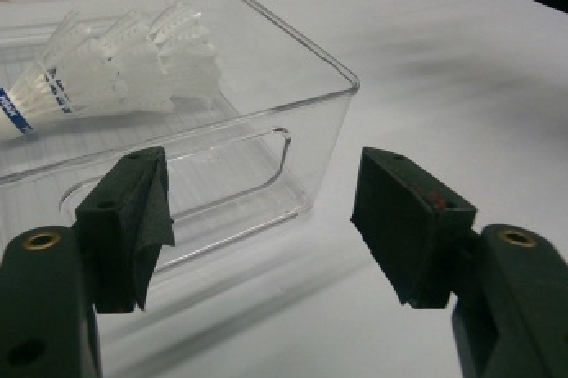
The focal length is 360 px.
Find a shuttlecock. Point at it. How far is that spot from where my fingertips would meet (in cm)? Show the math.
Where the fingertips would meet: at (261, 181), depth: about 10.8 cm
Shuttlecock: at (117, 72), depth: about 20.8 cm
Forward = object depth - fingertip depth = 20.8 - 10.8 = 10.0 cm
Right of the fingertips: about -8.0 cm
Down from the fingertips: about -6.8 cm
Distance = sqrt(forward^2 + right^2 + down^2) = sqrt(10.0^2 + (-8.0)^2 + (-6.8)^2) = 14.5 cm
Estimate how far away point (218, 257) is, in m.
0.177
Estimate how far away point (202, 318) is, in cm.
15.6
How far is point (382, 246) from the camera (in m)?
0.097
